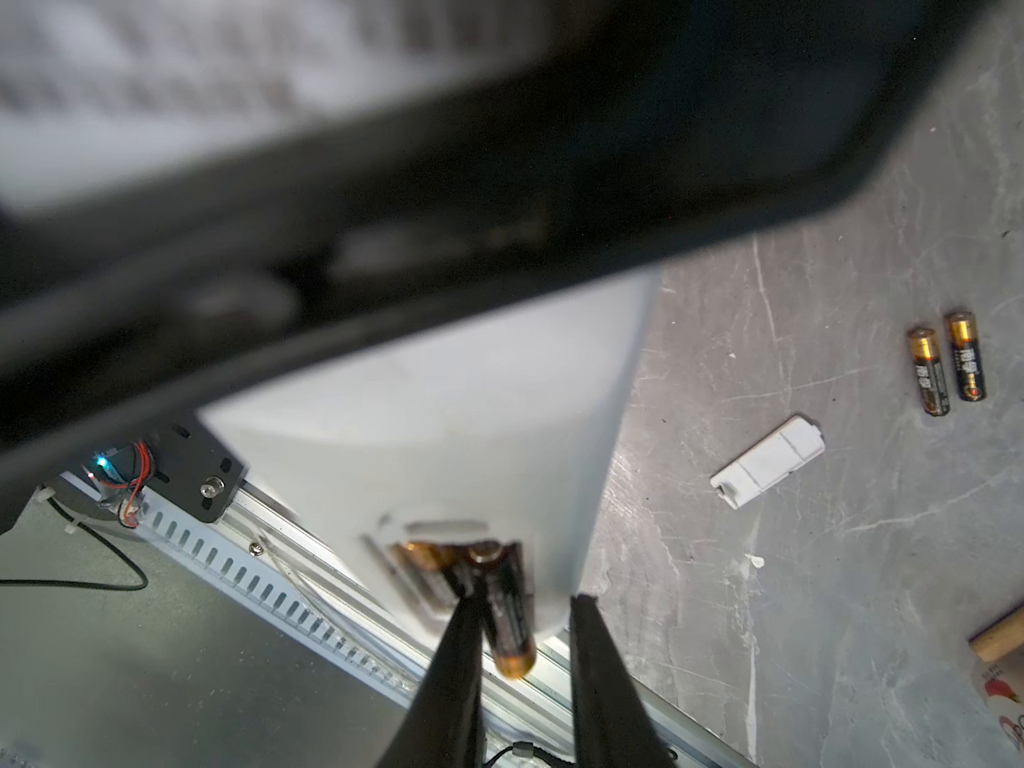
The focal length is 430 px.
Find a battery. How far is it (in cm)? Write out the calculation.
Position in the image: (925, 350)
Endpoints: (920, 328), (938, 416)
Span in the image = √((938 − 920)² + (416 − 328)²) = 90 px
Actual span ≈ 4.5 cm
Depth = focal length × actual span / span in the image = 430 × 4.5 / 90 = 21.5 cm
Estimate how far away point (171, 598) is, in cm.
32.8
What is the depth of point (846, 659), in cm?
28.4
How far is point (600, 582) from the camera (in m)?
0.284
